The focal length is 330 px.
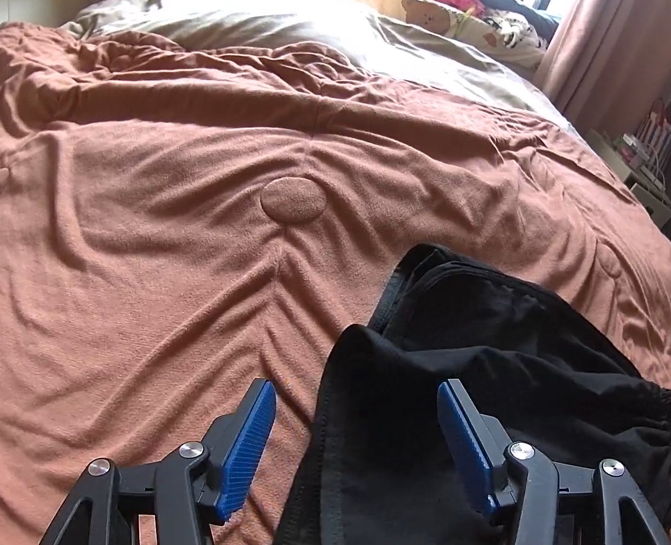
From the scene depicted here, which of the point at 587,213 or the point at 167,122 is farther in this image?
the point at 587,213

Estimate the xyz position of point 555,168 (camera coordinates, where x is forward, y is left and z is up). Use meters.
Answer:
(0.467, -0.374, 0.189)

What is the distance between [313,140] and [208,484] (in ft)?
1.09

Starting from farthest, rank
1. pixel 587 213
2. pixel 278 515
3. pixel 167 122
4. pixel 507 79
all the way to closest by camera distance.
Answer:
pixel 507 79
pixel 587 213
pixel 167 122
pixel 278 515

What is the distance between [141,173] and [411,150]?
275 mm

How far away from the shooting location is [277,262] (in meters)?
0.25

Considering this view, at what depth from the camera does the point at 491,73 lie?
32.30 inches

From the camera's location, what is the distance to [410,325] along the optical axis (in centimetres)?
22.6

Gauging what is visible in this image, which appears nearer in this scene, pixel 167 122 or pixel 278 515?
pixel 278 515

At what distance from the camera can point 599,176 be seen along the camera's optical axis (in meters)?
0.50

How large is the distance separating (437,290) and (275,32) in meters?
0.57

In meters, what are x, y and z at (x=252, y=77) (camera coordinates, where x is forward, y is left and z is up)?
(0.426, 0.125, 0.292)

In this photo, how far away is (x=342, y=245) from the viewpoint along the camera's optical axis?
10.64 inches

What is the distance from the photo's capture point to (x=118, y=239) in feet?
0.77

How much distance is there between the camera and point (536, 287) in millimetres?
256

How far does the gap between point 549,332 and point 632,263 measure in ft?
0.86

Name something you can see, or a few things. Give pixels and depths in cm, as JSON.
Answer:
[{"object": "rust-brown wrinkled blanket", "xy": [133, 224], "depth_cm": 24.4}]

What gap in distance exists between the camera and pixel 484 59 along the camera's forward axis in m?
0.83
